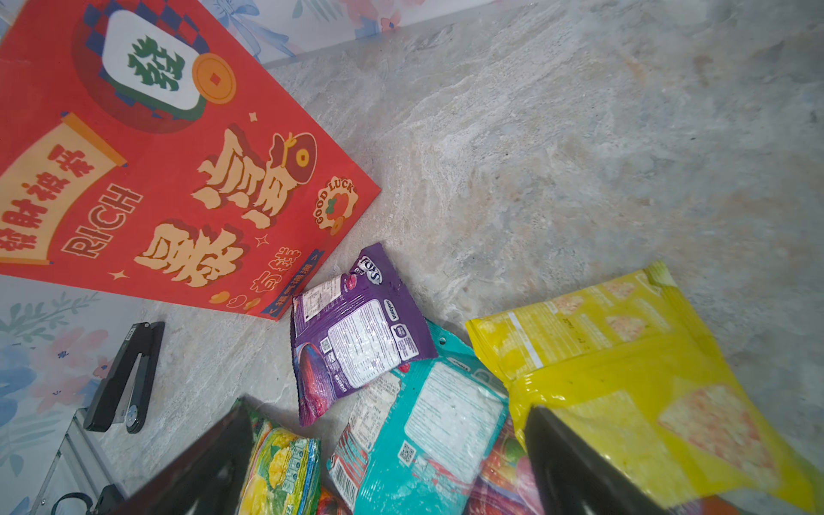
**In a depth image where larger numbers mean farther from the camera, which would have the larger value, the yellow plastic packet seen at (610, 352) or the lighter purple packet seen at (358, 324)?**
the lighter purple packet

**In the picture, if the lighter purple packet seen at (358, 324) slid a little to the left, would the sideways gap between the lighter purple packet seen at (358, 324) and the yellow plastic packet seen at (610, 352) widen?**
yes

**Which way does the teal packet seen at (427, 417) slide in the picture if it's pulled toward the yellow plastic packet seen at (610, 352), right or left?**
right

